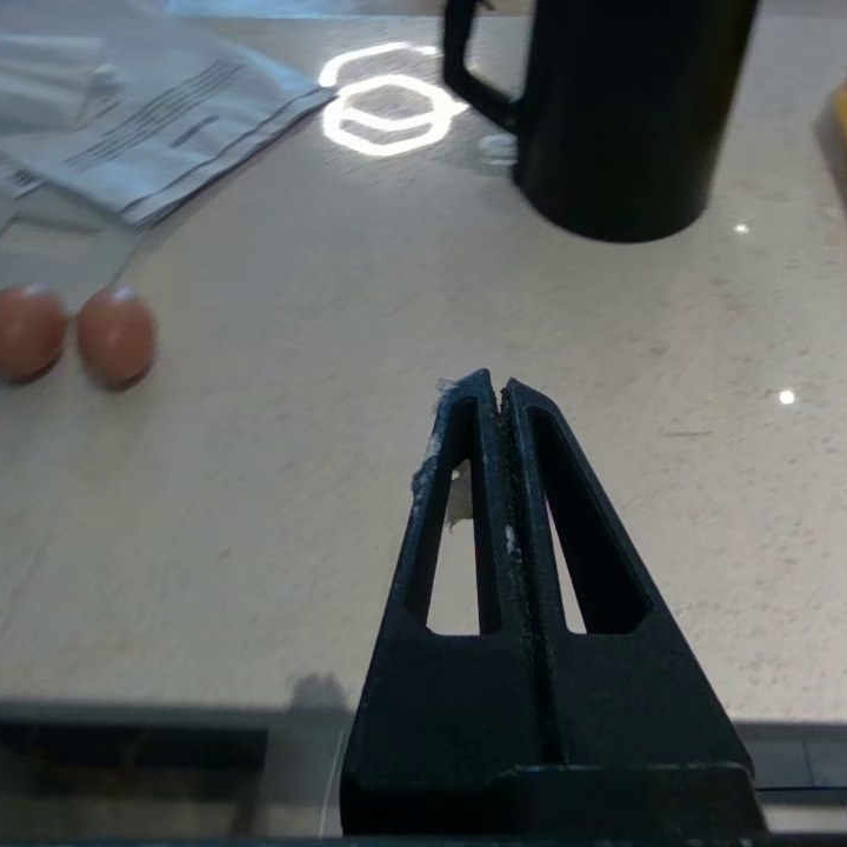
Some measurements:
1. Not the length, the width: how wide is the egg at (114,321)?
4.4cm
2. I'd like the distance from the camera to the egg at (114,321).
42.6cm
